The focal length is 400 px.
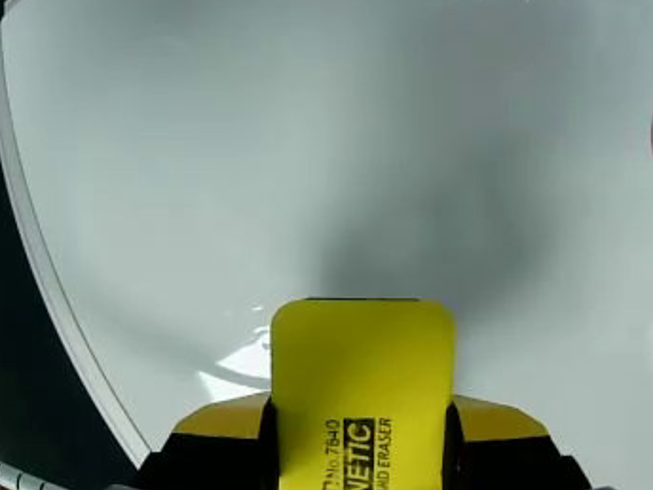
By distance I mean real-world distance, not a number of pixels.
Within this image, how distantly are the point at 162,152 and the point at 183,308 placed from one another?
7.5 centimetres

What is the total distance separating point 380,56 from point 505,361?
0.510ft

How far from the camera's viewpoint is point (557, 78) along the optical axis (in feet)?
0.544

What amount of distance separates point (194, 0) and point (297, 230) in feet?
0.452

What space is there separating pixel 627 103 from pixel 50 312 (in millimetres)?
339

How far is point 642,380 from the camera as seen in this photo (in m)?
0.162

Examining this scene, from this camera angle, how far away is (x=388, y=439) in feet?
0.294

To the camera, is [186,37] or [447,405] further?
[186,37]

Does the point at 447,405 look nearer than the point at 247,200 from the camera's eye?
Yes

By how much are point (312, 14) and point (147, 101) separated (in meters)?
0.094

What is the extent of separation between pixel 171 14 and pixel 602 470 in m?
0.353

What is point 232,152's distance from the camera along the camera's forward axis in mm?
177

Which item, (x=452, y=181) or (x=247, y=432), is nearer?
(x=247, y=432)

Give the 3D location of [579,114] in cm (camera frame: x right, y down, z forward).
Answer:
(12.7, -6.5, 16.5)

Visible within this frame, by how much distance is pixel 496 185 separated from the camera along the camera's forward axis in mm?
169

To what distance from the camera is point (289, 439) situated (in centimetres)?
9.1

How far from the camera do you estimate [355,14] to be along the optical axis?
17.3cm

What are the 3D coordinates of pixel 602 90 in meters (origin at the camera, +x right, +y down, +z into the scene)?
(0.145, -0.082, 0.164)

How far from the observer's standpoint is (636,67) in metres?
0.162

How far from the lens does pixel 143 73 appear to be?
0.180 metres

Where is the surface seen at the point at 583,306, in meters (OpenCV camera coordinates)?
(0.125, 0.032, 0.165)
